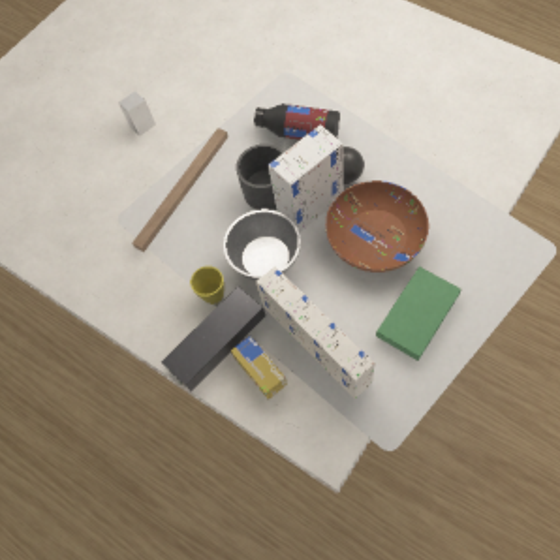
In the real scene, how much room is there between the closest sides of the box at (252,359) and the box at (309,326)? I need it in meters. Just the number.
0.046
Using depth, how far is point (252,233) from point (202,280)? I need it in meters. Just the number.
0.103
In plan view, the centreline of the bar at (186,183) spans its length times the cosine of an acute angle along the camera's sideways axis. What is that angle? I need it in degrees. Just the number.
60
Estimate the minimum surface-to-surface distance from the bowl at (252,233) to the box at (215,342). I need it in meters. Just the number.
0.016
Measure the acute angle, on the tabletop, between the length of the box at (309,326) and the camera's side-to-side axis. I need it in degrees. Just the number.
49
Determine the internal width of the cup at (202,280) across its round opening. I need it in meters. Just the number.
0.041
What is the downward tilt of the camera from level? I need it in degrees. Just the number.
63
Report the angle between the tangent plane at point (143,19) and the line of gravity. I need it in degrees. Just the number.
90
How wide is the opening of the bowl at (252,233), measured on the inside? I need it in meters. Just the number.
0.101
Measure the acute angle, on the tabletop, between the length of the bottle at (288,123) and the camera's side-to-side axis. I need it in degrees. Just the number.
14
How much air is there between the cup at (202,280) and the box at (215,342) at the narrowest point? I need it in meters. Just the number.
0.011
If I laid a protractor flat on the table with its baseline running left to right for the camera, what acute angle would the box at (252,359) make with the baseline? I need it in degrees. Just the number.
52
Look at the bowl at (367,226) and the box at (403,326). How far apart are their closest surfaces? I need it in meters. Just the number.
0.014
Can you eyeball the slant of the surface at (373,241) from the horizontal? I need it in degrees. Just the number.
0
